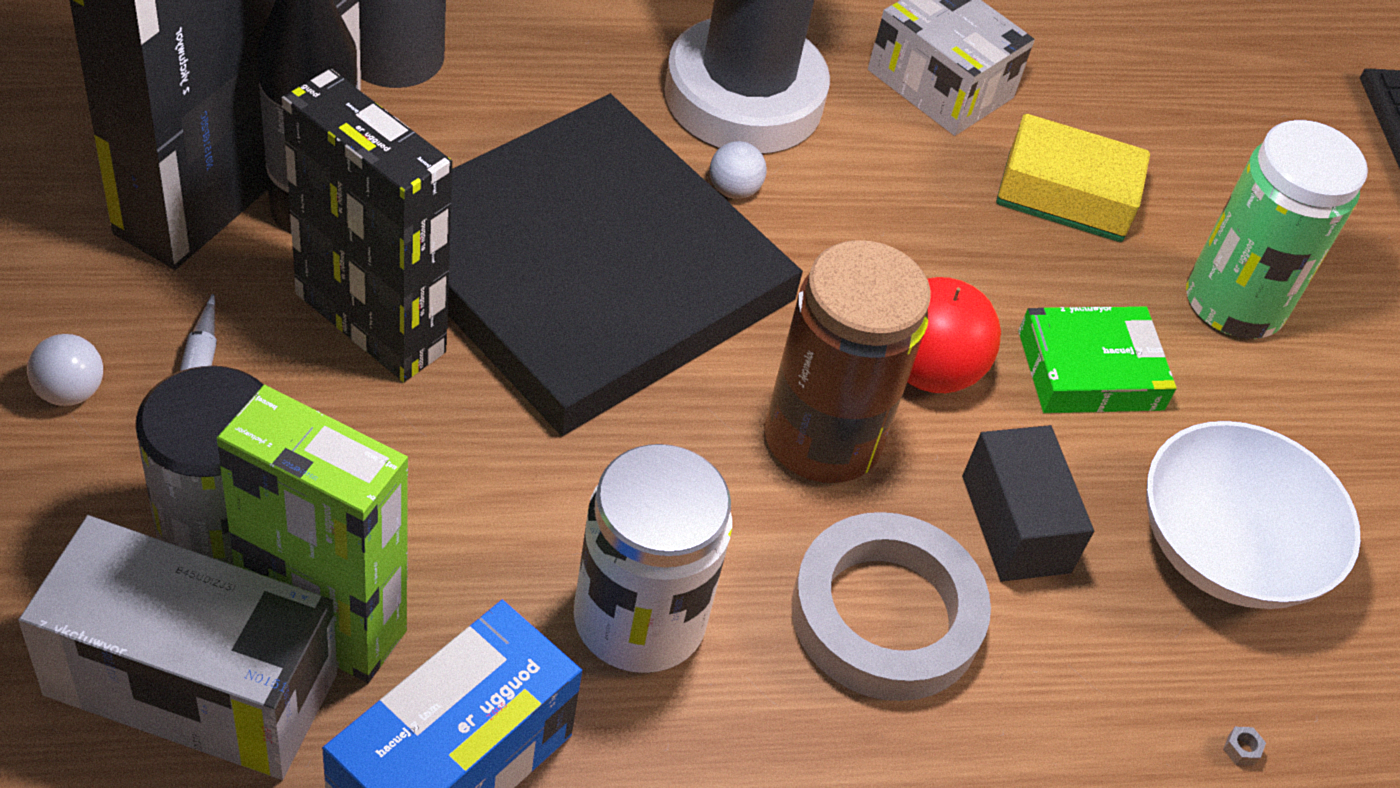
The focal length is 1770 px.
the nut @ x=1247, y=738 to the box @ x=182, y=646 depth separation (inches): 5.4
the bowl @ x=1251, y=515 observed depth (inches): 44.5
the ball @ x=738, y=169 depth (from camera) (inches): 48.0
depth to point x=1216, y=487 (inches): 44.7
distance the box @ x=182, y=646 to the nut @ x=1247, y=738 (inches): 23.5
depth reading for point x=1393, y=707 (inches): 41.7
point x=301, y=255 depth value (inches): 43.6
Distance (the ball @ x=738, y=169, point x=997, y=125) (inches): 9.2
